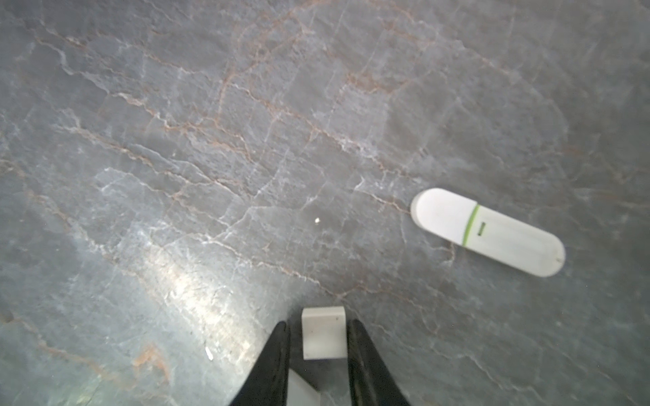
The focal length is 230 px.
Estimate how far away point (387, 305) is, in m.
0.097
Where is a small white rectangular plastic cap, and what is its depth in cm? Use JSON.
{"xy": [323, 320], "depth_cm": 9.4}
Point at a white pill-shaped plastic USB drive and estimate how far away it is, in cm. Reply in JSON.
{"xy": [445, 213], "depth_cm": 9.0}
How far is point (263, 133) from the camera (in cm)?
10.2
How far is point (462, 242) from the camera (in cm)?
9.0
